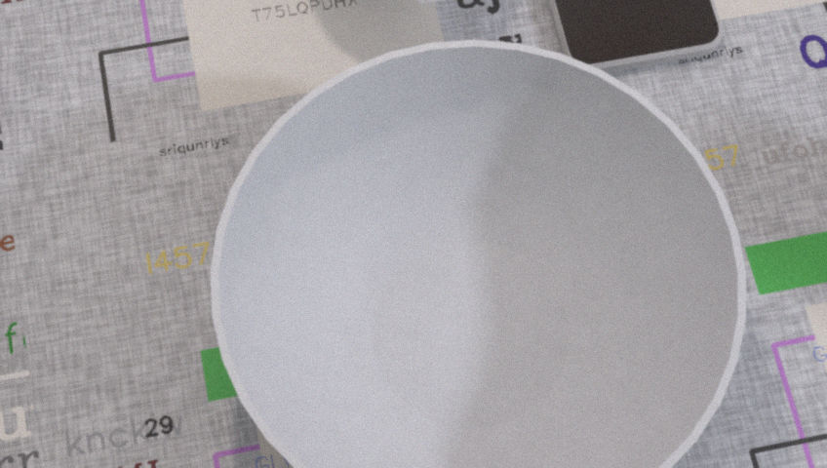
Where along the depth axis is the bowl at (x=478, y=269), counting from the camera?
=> 628 mm
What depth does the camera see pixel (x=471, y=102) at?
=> 617 mm
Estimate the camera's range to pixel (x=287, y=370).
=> 586 mm
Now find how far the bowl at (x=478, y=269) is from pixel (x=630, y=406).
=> 86 mm
